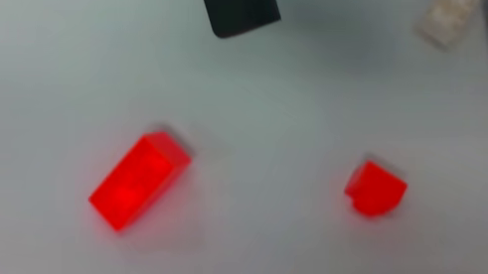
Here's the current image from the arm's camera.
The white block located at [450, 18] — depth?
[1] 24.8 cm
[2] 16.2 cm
1

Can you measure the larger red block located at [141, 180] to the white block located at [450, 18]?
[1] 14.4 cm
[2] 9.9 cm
1

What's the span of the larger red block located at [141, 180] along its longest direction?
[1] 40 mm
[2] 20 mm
1

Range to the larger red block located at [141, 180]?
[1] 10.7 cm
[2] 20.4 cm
2

